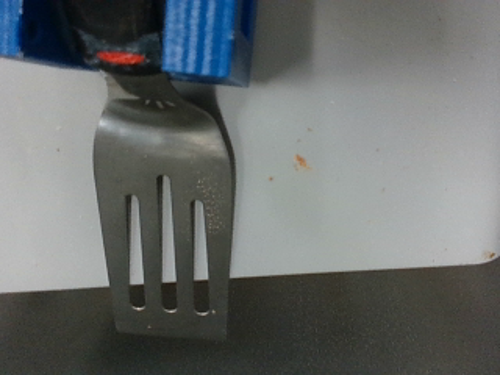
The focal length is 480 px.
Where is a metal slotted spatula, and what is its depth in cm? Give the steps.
Location: (157, 141)
Edge pixels: (96, 177), (229, 153)
Span in pixels = √((229 − 96)² + (177 − 153)²) = 135 px
Real span ≈ 4.2 cm
Distance = focal length × real span ÷ span in pixels = 480 × 4.2 ÷ 135 = 14.9 cm
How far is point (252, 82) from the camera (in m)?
0.13
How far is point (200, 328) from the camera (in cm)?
17.9
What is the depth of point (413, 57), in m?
0.13
